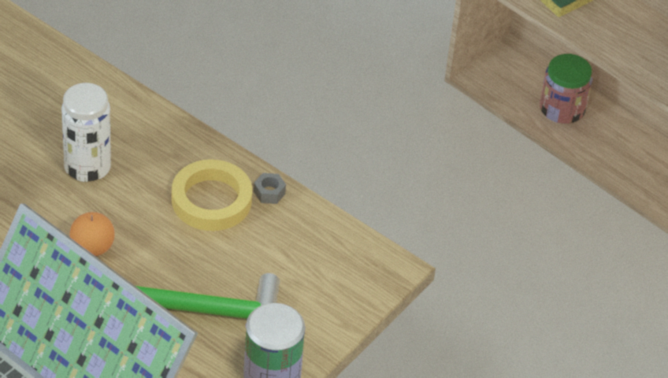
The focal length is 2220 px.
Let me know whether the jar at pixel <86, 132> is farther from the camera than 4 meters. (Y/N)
N
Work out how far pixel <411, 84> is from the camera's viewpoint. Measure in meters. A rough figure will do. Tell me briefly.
4.2 meters.
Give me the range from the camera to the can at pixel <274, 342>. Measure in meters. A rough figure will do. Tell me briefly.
Close to 2.8 meters.
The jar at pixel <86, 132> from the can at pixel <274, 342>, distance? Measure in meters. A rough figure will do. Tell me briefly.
Just about 0.4 meters.
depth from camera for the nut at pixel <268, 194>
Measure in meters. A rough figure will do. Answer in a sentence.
The nut at pixel <268, 194> sits about 3.1 meters away.
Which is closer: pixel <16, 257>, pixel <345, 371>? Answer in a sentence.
It's pixel <16, 257>.
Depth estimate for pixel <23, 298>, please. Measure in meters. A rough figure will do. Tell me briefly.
Looks like 2.8 meters.
